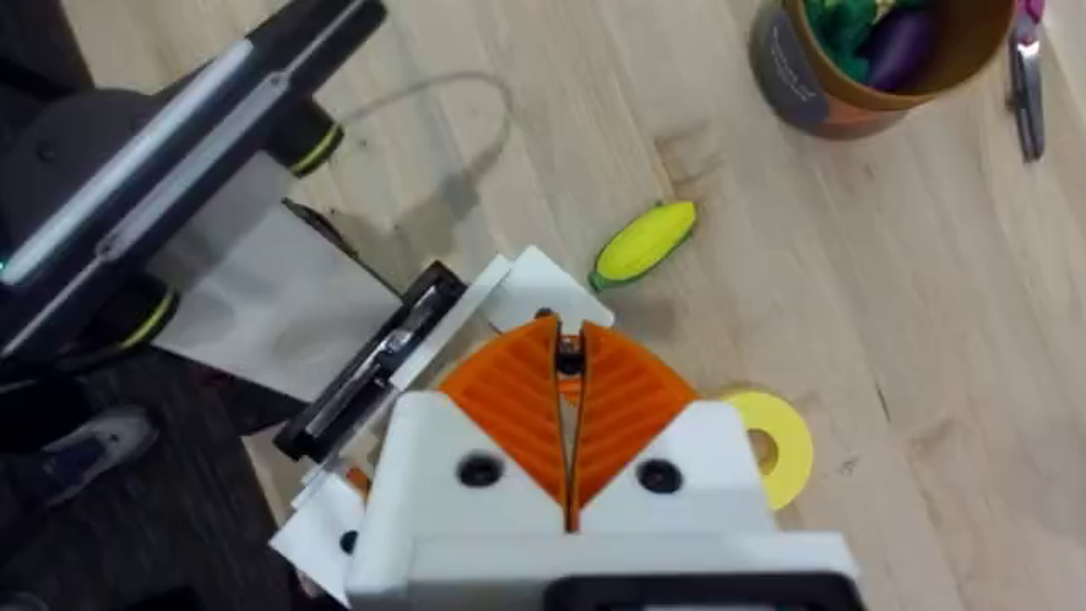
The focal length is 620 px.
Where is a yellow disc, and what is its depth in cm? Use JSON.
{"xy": [774, 423], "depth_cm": 44.7}
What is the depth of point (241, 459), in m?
1.260
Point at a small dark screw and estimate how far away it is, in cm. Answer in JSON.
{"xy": [481, 467], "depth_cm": 13.0}
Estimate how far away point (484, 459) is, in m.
0.131
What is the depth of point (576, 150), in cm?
45.3
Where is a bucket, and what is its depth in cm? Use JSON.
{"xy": [820, 100], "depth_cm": 40.7}
